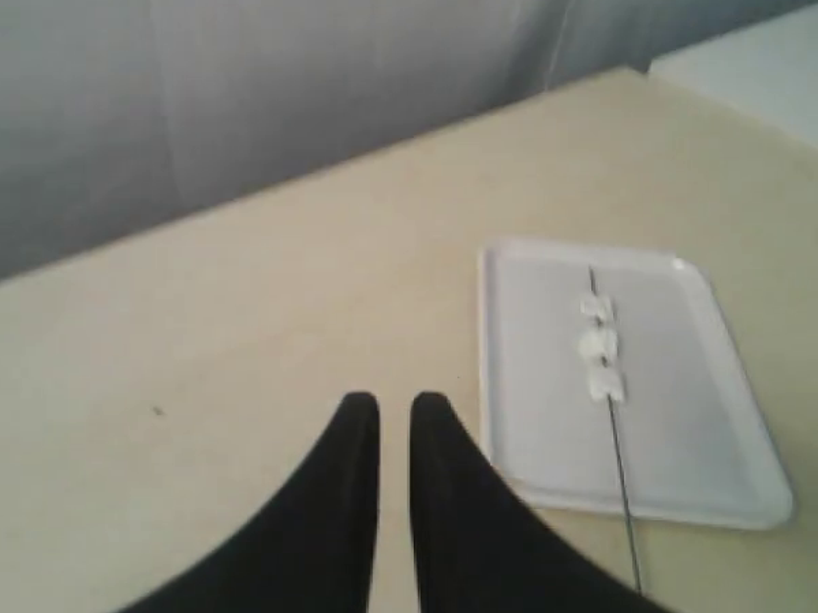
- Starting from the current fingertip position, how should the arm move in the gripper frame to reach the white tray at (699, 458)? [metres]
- right 0.202 m / down 0.207 m / forward 0.272 m
